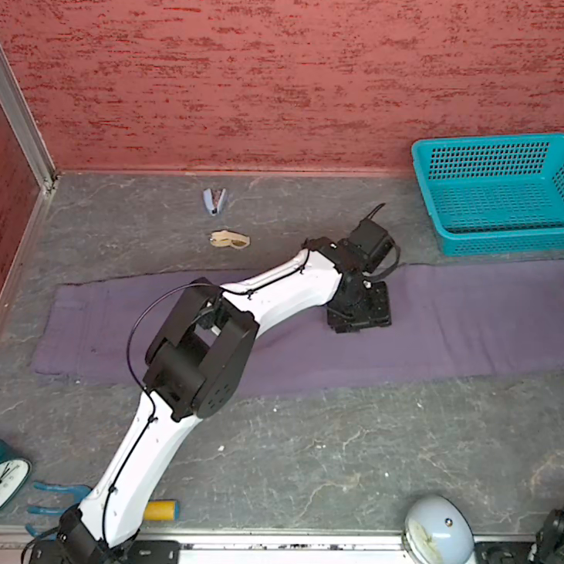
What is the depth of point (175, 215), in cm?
117.5
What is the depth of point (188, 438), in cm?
87.7
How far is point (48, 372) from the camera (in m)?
0.917
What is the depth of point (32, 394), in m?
0.922
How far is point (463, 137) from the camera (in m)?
1.188
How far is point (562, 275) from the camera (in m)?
1.067
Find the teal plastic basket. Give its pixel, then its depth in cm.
(514, 190), 121.4 cm
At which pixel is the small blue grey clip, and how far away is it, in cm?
(212, 198), 117.1 cm
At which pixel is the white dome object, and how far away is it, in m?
(436, 528), 0.716 m
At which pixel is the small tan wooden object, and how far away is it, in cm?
(223, 238), 110.4 cm
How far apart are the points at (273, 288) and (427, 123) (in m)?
0.663
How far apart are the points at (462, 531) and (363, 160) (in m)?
0.761
